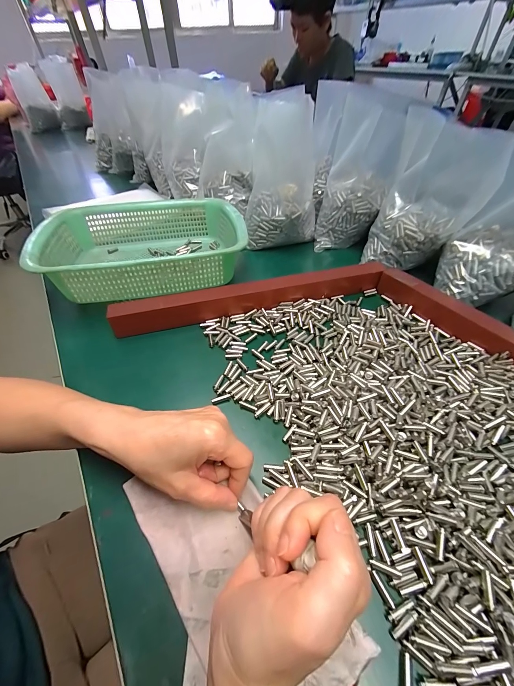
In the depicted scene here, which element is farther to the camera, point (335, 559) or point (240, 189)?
point (240, 189)

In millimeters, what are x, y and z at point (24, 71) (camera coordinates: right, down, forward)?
(-919, -1072, 1053)

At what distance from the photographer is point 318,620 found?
0.348 ft

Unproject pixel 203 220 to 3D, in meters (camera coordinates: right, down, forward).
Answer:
(-0.104, -0.237, 0.521)

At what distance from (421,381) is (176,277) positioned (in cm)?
33.6

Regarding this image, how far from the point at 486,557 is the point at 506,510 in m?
0.049

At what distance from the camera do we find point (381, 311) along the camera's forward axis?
0.389m

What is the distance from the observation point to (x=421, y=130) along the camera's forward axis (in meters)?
0.360

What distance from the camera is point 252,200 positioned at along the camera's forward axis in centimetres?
48.8

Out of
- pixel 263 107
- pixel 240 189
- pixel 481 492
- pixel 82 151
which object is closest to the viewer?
pixel 481 492

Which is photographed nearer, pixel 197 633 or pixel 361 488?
pixel 197 633

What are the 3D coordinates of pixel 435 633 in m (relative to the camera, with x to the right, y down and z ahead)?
(0.112, 0.182, 0.169)

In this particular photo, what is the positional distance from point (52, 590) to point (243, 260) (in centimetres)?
56.5

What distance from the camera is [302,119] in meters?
0.418

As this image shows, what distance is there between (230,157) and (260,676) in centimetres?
63.9

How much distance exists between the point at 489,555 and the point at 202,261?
0.398m

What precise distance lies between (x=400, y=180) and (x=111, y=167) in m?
0.872

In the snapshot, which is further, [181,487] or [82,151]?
[82,151]

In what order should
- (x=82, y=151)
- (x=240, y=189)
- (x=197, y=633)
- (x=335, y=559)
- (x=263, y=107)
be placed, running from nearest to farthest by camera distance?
(x=335, y=559), (x=197, y=633), (x=263, y=107), (x=240, y=189), (x=82, y=151)

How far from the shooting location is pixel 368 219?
0.474 m

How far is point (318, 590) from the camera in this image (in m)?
0.112

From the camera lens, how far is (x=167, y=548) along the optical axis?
20.4 centimetres

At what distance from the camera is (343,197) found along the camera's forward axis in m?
0.465
